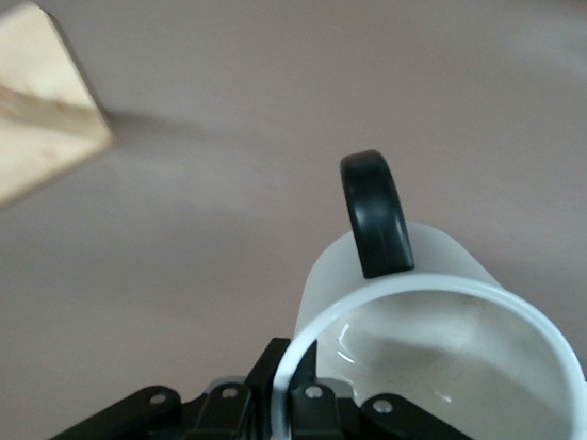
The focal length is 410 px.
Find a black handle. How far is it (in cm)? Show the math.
Pixel: (378, 225)
Edges: (360, 152), (390, 273)
Size in the image = √((390 - 360)² + (273 - 152)²) = 125 px
Actual size ≈ 3.6 cm
Depth = focal length · actual size / size in the image = 410 · 3.6 / 125 = 11.8 cm
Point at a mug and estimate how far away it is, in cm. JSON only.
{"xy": [407, 316], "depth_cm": 19.7}
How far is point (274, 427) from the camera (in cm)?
12.7
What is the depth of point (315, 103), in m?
0.427
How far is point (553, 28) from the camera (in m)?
0.424
